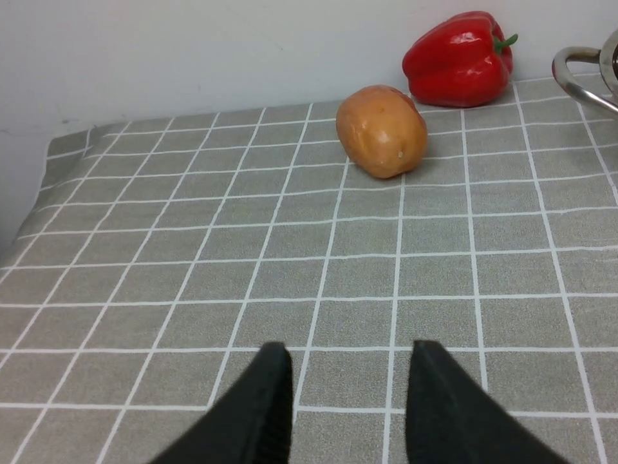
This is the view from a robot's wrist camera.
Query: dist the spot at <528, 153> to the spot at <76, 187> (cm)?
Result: Roughly 34.8 centimetres in a straight line.
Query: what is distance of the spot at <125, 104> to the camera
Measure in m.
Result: The depth is 0.548 metres.
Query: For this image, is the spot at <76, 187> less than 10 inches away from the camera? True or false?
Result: false
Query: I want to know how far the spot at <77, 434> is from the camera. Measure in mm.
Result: Roughly 290 millimetres.
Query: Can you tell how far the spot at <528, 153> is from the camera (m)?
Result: Maybe 0.409 metres.
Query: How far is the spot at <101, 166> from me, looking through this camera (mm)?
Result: It's 496 millimetres away.
